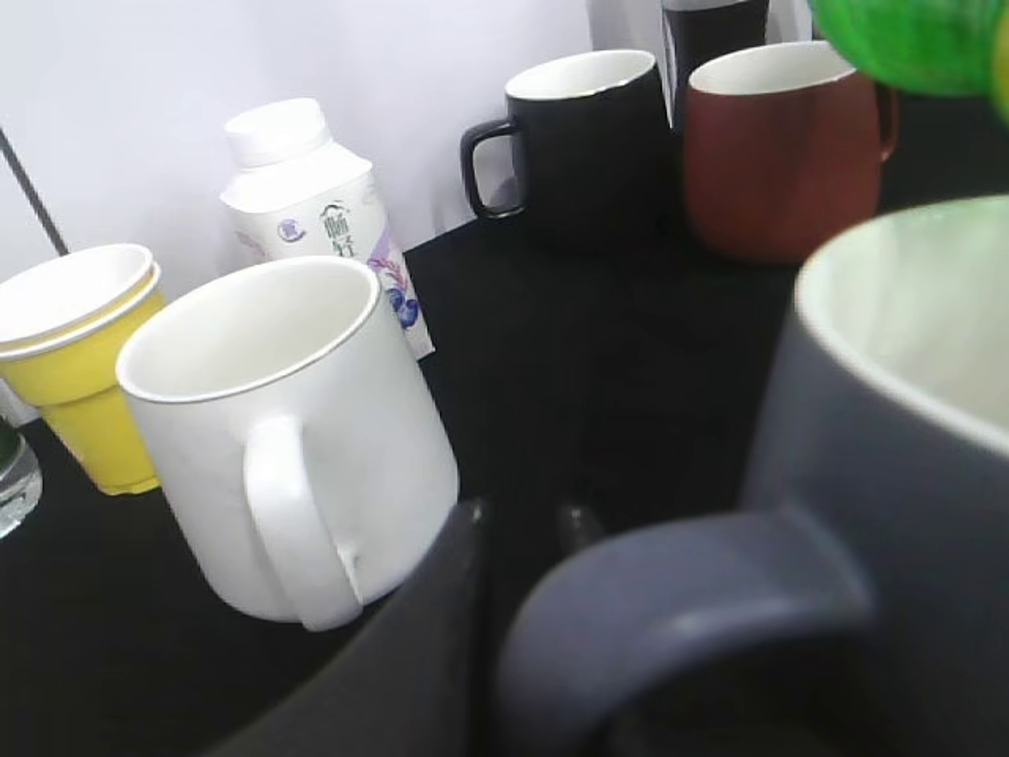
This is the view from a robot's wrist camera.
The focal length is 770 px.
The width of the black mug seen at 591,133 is 11.0 centimetres.
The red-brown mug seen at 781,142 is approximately 9.8 centimetres in width.
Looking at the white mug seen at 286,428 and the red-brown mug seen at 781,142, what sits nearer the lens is the white mug.
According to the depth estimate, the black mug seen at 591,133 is 38.5 centimetres from the camera.
